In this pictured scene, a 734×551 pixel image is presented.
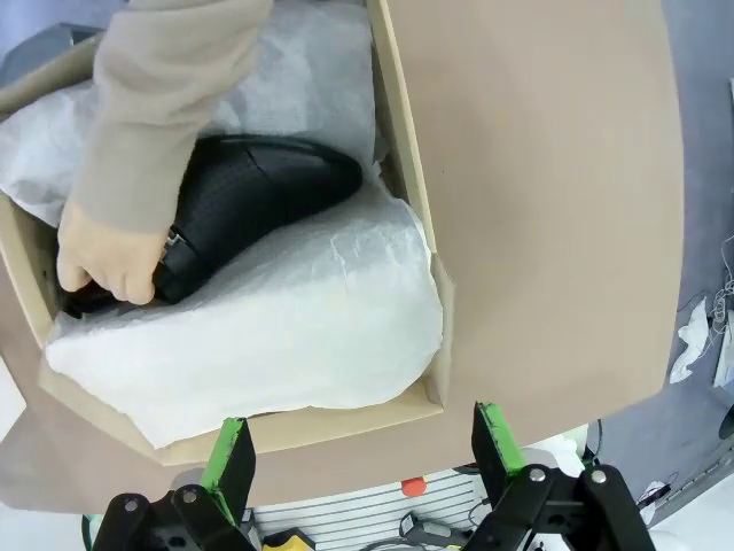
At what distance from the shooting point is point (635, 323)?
1.549ft

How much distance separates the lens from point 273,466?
0.48 m

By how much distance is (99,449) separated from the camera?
1.491ft

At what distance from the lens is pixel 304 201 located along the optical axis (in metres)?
0.32

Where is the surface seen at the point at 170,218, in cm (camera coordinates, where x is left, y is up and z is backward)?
(12.2, 4.2, -23.9)

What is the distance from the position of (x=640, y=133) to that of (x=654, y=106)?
44 mm

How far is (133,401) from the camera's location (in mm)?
362

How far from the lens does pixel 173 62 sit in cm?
16.6

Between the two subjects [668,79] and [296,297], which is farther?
[668,79]

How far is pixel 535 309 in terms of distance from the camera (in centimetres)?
44.5

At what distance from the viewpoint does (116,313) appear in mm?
293

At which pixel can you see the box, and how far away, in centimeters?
(404, 162), 27.5 centimeters

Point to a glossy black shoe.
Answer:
(258, 194)

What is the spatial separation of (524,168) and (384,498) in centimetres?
60.9

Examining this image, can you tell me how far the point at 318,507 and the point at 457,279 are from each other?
53.6 centimetres

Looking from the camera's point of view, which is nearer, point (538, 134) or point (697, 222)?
point (538, 134)

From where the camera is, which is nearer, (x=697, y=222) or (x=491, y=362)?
(x=491, y=362)

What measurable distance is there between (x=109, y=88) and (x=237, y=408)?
1.086ft

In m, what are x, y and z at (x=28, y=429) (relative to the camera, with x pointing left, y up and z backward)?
(0.490, -0.207, -0.436)
